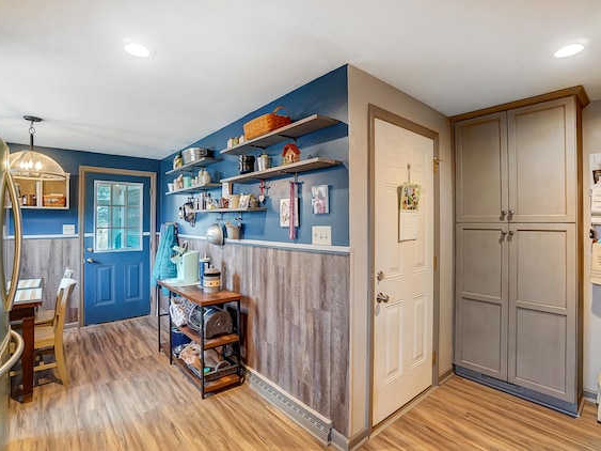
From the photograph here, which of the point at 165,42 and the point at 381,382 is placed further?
the point at 381,382

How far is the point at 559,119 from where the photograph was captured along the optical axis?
7.52ft

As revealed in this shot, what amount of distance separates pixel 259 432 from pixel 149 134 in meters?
3.08

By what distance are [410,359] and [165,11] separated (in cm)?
263

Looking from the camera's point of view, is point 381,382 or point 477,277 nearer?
point 381,382

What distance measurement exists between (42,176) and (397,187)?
11.8 ft

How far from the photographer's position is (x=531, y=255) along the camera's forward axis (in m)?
2.45

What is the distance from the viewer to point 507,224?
8.46 ft

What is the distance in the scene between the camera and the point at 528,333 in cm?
246

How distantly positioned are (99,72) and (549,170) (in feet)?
10.5

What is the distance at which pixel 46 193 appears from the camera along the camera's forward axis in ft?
13.7

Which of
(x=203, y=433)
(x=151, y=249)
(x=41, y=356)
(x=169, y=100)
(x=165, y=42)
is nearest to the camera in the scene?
(x=165, y=42)

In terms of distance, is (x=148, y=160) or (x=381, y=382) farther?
(x=148, y=160)

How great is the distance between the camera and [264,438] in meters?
2.09

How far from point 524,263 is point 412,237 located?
3.07 ft

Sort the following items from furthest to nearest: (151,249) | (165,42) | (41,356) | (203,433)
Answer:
(151,249), (41,356), (203,433), (165,42)

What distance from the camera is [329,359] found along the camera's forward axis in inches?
81.8

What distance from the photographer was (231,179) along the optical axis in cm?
275

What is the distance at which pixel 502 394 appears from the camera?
256 centimetres

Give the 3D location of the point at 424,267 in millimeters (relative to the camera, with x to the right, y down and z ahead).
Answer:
(1004, 341, 2584)

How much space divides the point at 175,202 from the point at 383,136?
3233 mm

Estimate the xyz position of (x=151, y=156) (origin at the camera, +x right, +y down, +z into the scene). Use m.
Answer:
(-2.18, -1.01, 4.80)

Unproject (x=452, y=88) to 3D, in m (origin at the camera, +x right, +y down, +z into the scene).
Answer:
(1.08, -0.98, 2.27)
